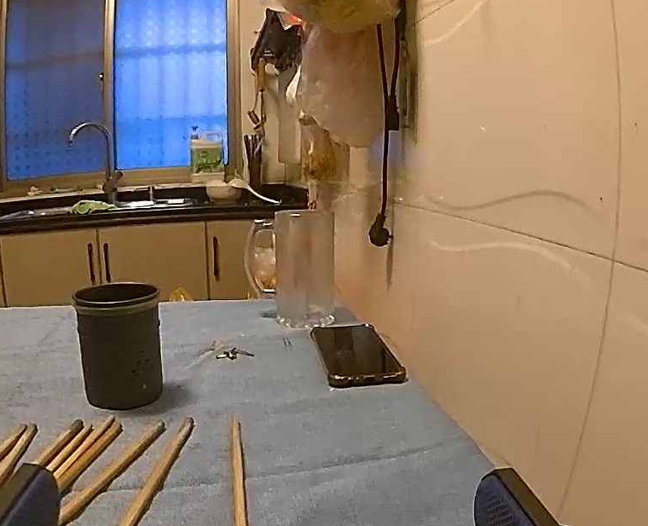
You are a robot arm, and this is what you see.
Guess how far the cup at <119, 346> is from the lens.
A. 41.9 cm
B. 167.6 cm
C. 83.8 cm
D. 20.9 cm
A.

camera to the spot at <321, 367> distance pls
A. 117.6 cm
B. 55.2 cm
B.

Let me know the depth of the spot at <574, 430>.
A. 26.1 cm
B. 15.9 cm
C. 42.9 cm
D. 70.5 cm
C.

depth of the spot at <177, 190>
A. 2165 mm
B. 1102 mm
A.

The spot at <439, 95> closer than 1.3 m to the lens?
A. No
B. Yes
B.

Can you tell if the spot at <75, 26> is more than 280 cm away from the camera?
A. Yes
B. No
B.

